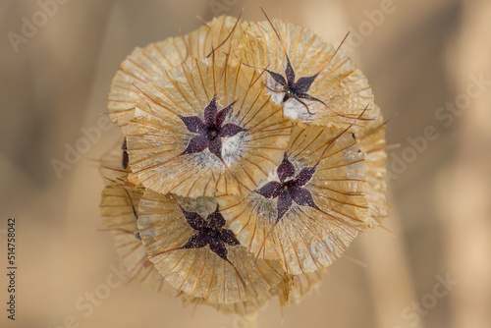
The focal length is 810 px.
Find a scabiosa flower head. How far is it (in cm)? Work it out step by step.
Pixel: (242, 162)
Opposite edges: (162, 289), (318, 38)
Apparent size = √((318 - 162)² + (289 - 38)²) = 296 px
True size ≈ 2.2 cm
Distance = focal length · true size / apparent size = 810 · 2.2 / 296 = 6.0 cm
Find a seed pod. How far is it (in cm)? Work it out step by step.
Pixel: (205, 130)
Opposite edges: (129, 143), (288, 120)
Apparent size = √((288 - 129)² + (143 - 120)²) = 161 px
True size ≈ 1.2 cm
Distance = focal length · true size / apparent size = 810 · 1.2 / 161 = 6.0 cm
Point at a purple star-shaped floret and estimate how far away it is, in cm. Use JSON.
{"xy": [290, 188], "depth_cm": 6.0}
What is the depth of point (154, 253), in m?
0.063
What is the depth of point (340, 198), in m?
0.061
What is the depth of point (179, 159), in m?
0.059
